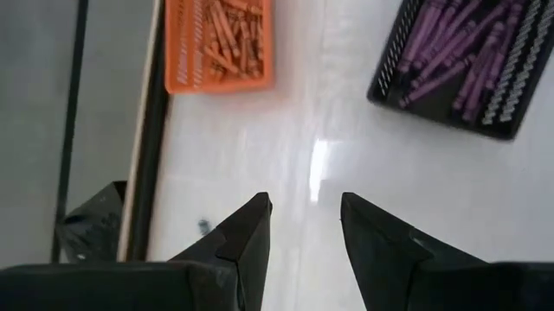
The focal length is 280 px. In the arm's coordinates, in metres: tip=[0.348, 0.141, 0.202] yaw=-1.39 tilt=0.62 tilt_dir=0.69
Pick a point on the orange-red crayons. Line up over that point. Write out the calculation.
Orange-red crayons: pixel (229, 34)
Where the gripper would land: (352, 209)
Offset right in the image ≈ -0.123 m
Offset up in the image ≈ 0.198 m
Image right, in the arm's axes = (cos(yaw), sin(yaw)) = (cos(-1.39), sin(-1.39)) = (0.180, -0.984)
Image up, in the arm's axes = (-sin(yaw), cos(yaw)) = (0.984, 0.180)
Move = offset right × image right + offset up × image up = -0.123 × (0.180, -0.984) + 0.198 × (0.984, 0.180) = (0.173, 0.157) m
Goal = tip + move = (0.348, 0.141) + (0.173, 0.157) = (0.521, 0.298) m
Length of the move = √(0.173² + 0.157²) = 0.234 m
Lined up to begin with (within 0.02 m)? 0.234 ≥ 0.02, so no
